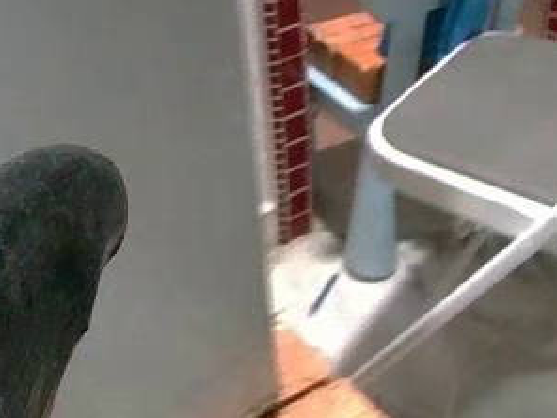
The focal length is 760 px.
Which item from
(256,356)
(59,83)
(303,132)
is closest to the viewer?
(59,83)

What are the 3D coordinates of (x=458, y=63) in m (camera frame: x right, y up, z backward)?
(0.222, 0.181, -0.931)

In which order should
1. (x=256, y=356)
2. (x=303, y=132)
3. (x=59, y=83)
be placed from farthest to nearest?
1. (x=303, y=132)
2. (x=256, y=356)
3. (x=59, y=83)

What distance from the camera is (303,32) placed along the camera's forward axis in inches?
42.89

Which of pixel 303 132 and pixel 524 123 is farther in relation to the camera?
pixel 303 132

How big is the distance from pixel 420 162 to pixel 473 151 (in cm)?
5.9

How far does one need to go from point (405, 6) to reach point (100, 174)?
913 mm

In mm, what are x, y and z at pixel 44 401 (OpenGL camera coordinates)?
(-25, -20, -82)

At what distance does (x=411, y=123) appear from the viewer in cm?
84.0

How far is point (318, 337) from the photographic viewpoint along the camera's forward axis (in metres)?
1.12

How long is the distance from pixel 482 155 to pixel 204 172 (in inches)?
13.50

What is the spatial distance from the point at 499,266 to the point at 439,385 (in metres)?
0.33

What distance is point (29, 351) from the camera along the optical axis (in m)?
0.07

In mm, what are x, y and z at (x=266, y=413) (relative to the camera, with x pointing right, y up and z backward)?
(-13, -206, -795)

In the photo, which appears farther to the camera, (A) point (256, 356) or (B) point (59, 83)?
(A) point (256, 356)

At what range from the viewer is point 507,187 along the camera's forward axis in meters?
0.75

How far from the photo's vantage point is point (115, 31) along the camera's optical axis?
47.3cm

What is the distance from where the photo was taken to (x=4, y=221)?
7.4 centimetres

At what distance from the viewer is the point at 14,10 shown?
421 millimetres

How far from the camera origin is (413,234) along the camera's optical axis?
50.00 inches

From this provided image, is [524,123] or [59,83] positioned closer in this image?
[59,83]

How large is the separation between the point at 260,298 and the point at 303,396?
16.7 centimetres

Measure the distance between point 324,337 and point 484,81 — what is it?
0.44 m
